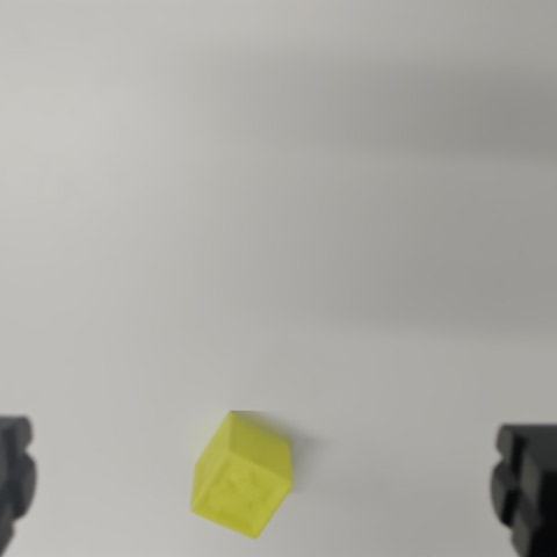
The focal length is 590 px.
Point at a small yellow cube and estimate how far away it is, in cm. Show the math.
Pixel: (243, 476)
Endpoints: (217, 523), (273, 423)
Span in pixels = sqrt((273 - 217)^2 + (523 - 423)^2) = 115 px
Physical span: about 8.4 cm
Depth = focal length * physical span / span in pixels = 590 * 8.4 / 115 = 43.1 cm
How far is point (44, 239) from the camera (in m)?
0.408
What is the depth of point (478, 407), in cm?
46.1
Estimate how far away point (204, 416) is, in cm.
45.6
